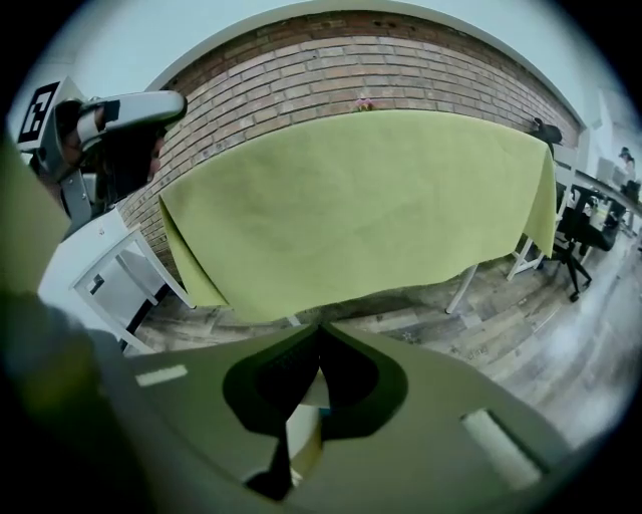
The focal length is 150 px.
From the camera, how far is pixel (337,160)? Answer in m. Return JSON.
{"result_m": 0.158}
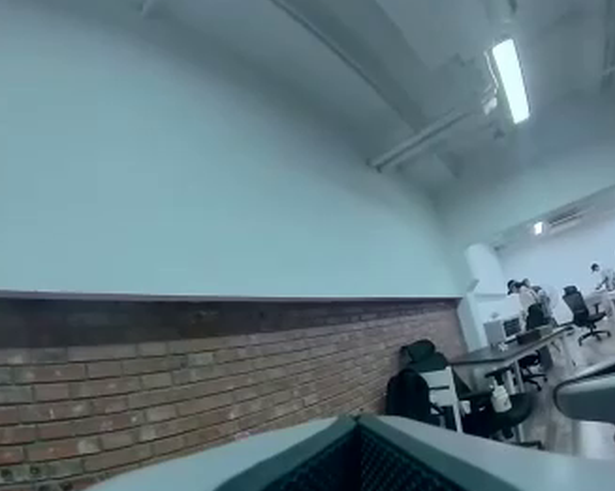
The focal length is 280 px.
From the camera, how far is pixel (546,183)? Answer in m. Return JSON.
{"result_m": 2.794}
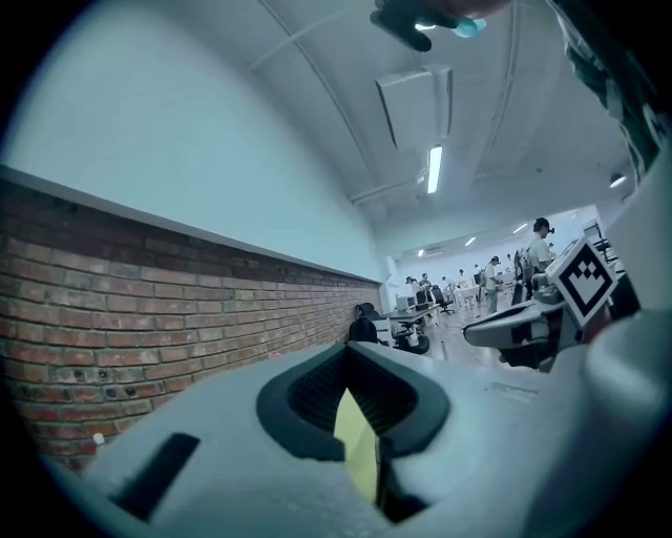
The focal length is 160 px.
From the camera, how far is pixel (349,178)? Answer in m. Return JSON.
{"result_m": 2.543}
